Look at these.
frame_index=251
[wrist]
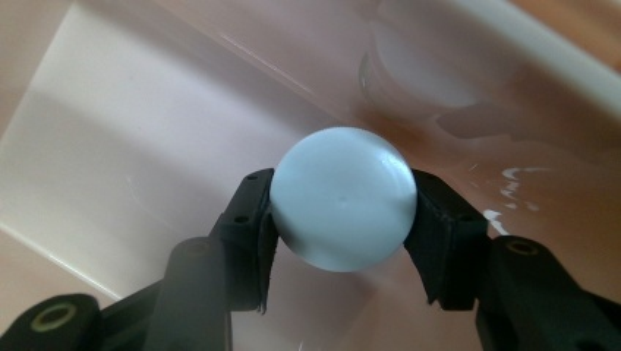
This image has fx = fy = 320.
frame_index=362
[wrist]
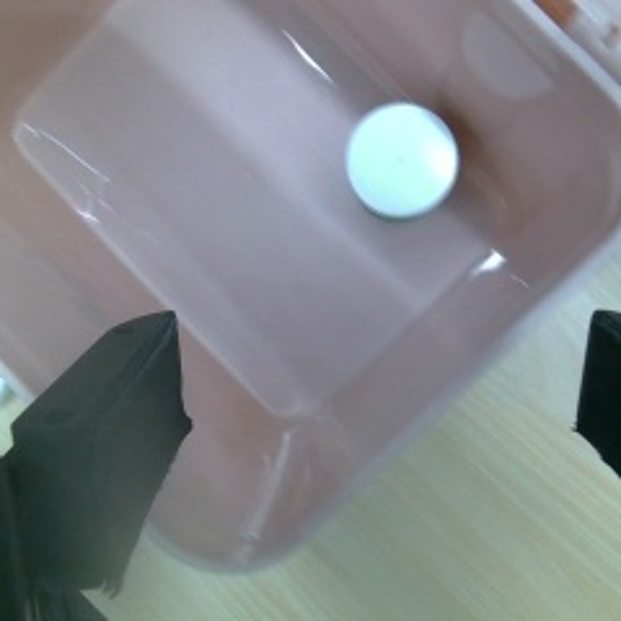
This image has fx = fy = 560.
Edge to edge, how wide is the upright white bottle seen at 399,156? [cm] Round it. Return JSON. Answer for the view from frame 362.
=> {"result_cm": 4}
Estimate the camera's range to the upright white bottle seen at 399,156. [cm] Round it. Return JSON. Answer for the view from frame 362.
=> {"result_cm": 20}
